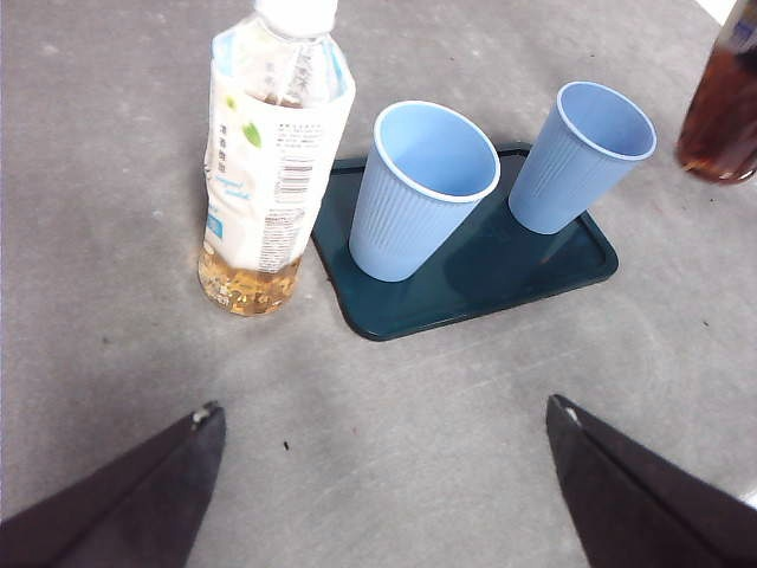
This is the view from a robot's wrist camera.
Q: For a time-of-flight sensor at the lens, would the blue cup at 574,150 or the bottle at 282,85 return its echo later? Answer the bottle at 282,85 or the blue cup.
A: the blue cup
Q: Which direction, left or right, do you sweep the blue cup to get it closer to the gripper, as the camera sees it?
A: left
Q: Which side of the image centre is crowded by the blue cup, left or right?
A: right
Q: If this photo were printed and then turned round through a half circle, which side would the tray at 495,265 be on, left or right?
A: left
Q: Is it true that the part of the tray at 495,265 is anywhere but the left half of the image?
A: yes
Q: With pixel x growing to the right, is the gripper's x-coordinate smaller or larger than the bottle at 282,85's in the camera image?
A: larger
